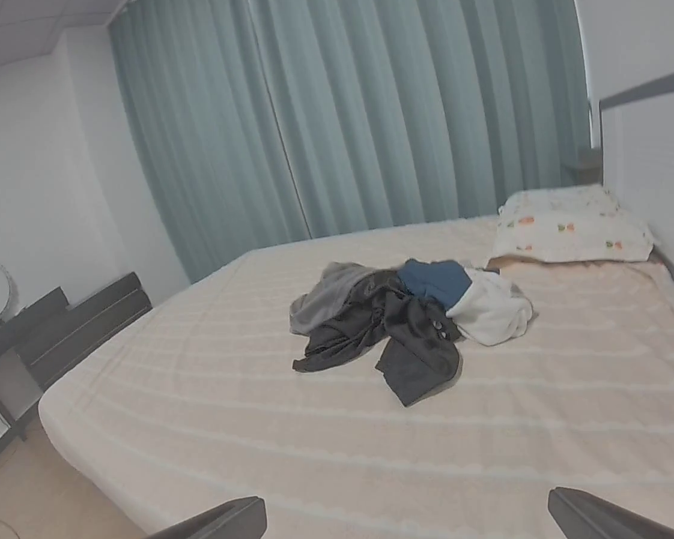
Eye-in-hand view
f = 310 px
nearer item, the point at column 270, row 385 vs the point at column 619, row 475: The point at column 619, row 475
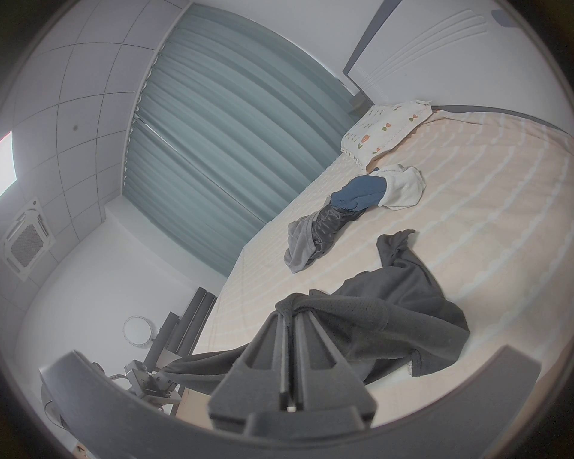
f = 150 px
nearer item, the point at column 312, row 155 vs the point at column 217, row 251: The point at column 312, row 155
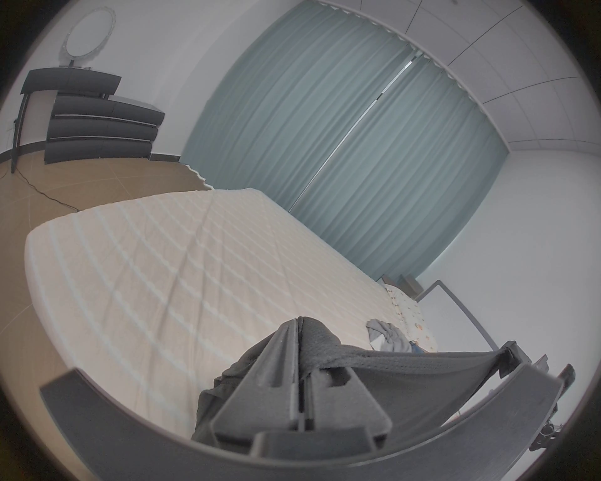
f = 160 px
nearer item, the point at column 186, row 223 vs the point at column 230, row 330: The point at column 230, row 330
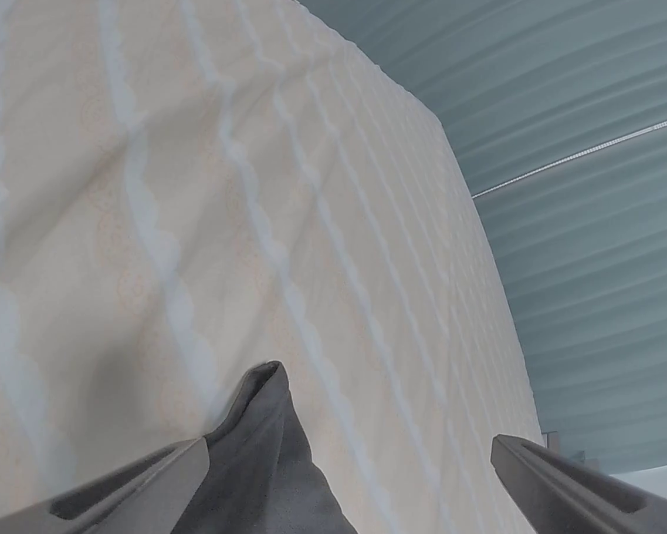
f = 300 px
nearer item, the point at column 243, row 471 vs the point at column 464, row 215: The point at column 243, row 471
